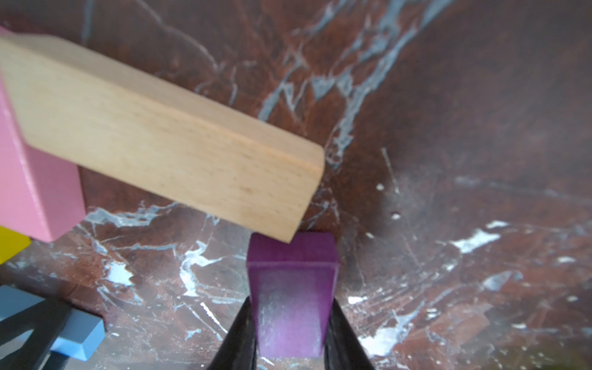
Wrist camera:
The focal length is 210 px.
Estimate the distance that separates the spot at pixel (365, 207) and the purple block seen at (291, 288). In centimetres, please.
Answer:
3.5 centimetres
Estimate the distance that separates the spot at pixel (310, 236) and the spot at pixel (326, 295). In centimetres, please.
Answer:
1.9 centimetres
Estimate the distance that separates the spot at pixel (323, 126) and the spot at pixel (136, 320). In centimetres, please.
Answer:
16.4 centimetres
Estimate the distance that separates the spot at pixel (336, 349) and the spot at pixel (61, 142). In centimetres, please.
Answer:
9.7 centimetres
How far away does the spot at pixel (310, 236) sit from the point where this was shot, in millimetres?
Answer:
72 millimetres
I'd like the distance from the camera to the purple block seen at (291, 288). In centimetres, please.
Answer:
6.9 centimetres
